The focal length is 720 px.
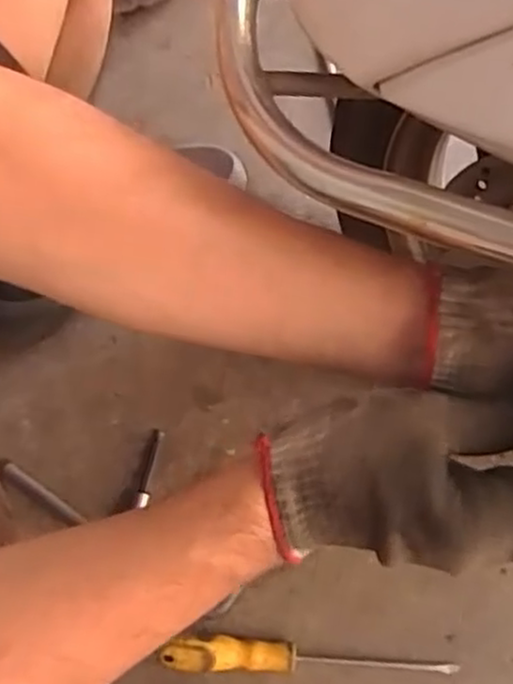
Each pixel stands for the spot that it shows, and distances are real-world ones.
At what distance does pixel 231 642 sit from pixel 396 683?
0.144m

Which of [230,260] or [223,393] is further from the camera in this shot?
[223,393]

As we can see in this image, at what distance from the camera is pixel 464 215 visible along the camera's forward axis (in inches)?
9.64

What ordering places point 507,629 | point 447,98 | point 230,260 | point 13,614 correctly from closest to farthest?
point 447,98 → point 13,614 → point 230,260 → point 507,629

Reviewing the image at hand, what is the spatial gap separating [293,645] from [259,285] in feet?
1.287

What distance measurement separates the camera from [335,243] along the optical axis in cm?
33.5

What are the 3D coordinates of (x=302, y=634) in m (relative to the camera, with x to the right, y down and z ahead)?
(0.039, 0.251, 0.606)

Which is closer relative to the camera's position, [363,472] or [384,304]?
[363,472]

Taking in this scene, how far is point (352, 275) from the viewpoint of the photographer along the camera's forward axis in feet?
1.084

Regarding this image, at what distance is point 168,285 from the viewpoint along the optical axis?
12.88 inches

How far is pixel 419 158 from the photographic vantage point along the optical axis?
0.577m

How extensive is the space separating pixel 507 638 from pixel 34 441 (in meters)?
0.457

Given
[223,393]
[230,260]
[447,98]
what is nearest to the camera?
[447,98]

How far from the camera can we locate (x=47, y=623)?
28.4 cm

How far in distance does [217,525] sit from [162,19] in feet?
2.211

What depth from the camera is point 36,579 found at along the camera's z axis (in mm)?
297

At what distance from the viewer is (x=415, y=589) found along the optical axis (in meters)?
0.618

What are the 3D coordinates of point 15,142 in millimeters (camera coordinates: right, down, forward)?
(-102, -85, 309)

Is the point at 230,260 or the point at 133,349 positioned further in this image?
the point at 133,349

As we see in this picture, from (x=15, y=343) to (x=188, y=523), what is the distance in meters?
0.449

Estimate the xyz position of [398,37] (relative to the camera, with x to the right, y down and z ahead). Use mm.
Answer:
(48, -103, 247)

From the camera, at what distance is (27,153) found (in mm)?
310

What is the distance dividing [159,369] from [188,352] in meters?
0.033
